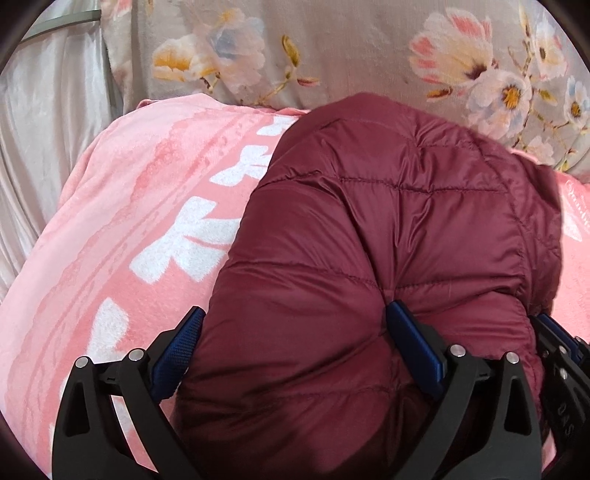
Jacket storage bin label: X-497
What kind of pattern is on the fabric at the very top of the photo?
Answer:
It has a pattern of flowers.
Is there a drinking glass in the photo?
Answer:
No, there is no drinking glass in view.
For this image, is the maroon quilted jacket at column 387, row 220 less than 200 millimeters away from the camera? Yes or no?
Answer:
Yes
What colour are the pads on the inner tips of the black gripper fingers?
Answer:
The pads are dark blue.
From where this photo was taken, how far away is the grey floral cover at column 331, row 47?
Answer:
Approximately 299 millimeters
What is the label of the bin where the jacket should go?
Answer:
The jacket should go in the bin labelled X-497.
